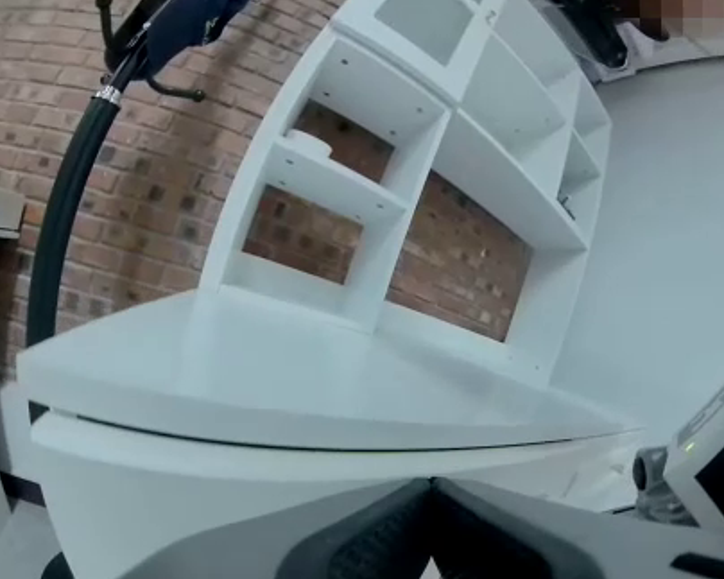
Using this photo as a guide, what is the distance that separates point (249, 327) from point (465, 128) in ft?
2.052

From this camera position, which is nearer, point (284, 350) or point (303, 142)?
point (284, 350)

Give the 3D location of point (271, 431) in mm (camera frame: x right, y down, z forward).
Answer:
(-39, 55, 102)

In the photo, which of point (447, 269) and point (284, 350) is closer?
point (284, 350)

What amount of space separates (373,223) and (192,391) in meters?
0.603

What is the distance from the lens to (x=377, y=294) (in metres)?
0.511

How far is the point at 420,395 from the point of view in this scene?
191mm

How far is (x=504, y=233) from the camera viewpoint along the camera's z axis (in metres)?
1.029

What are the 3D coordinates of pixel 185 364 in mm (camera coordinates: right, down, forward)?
(-88, 33, 125)

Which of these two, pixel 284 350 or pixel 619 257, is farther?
pixel 619 257

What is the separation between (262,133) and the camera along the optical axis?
422mm

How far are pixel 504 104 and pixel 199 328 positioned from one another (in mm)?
1047

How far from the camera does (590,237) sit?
791 millimetres

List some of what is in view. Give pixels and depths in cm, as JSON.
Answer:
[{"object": "desk", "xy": [305, 380], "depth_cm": 15.5}]

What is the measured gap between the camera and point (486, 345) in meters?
0.938

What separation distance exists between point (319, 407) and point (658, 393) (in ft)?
4.049

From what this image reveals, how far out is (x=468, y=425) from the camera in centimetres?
14.3

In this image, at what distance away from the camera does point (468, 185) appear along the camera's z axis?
819 mm
